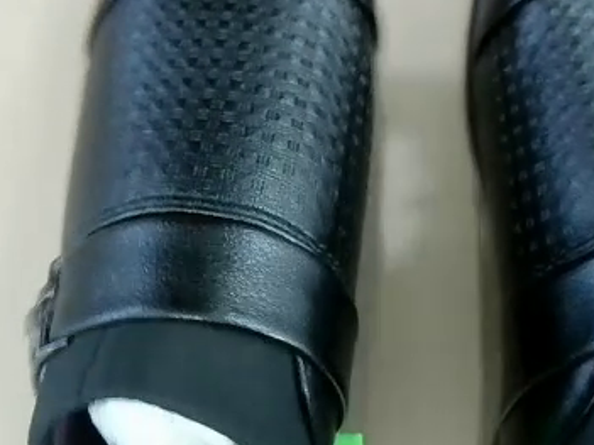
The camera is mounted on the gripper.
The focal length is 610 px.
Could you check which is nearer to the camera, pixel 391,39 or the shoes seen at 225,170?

the shoes seen at 225,170

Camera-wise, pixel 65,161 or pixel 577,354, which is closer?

pixel 577,354

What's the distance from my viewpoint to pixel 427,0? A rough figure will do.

19 cm

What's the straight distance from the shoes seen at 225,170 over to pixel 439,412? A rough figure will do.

13 cm

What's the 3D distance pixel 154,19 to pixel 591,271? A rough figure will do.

12 cm

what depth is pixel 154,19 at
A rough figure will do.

14 cm

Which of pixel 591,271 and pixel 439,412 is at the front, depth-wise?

pixel 591,271

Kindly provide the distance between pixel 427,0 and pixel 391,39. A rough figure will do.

2 cm

